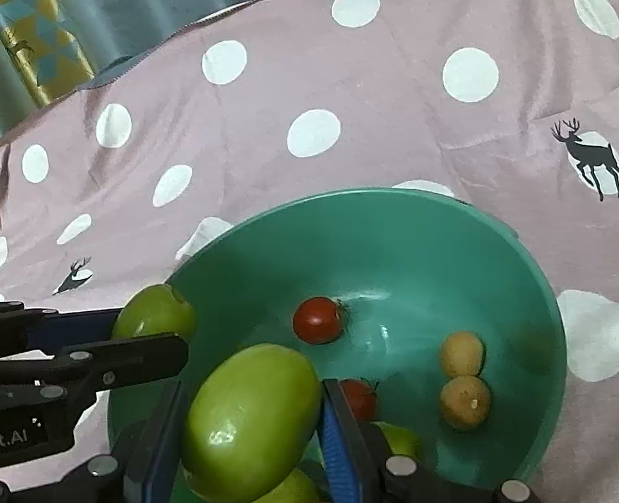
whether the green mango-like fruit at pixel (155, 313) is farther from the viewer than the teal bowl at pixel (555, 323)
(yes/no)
yes
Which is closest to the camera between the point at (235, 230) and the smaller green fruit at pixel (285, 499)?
smaller green fruit at pixel (285, 499)
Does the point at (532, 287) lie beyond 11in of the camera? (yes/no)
no
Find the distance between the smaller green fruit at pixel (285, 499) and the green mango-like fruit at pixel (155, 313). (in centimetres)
10.1
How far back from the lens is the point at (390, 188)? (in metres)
0.224
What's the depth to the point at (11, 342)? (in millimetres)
135
